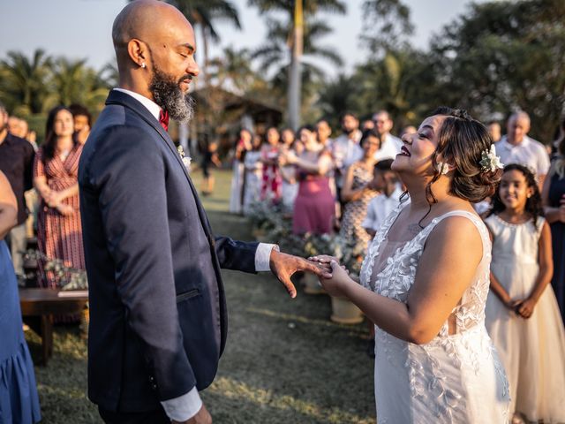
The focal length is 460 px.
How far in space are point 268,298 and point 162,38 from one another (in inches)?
215

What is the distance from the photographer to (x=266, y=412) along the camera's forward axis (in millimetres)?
3844

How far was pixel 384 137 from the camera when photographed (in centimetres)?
735

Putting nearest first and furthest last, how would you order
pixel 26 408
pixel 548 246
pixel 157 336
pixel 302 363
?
1. pixel 157 336
2. pixel 26 408
3. pixel 548 246
4. pixel 302 363

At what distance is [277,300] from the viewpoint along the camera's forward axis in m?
6.75

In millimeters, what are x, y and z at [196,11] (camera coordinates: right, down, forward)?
(-5300, -12311, 28562)

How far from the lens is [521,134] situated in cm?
636

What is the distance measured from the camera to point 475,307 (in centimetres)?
208

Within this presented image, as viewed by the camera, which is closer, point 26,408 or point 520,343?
point 26,408

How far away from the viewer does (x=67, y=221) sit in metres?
5.24

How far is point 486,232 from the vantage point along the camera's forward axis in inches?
78.8

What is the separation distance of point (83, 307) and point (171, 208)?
138 inches

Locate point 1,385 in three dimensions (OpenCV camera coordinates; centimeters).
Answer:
(-173, 106, 285)

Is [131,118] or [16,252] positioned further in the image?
[16,252]

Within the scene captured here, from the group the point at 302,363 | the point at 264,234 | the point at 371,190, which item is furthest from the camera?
the point at 264,234

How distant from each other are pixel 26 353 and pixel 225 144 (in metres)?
32.0

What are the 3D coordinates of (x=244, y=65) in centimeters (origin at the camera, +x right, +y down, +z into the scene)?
(-330, -1256, 3988)

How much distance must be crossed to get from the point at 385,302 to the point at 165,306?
2.98ft

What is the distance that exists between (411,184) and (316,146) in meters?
5.54

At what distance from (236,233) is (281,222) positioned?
2.65 metres

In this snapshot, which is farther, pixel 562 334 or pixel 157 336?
pixel 562 334

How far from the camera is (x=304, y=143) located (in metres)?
8.16

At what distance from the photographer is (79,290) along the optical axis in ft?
15.9
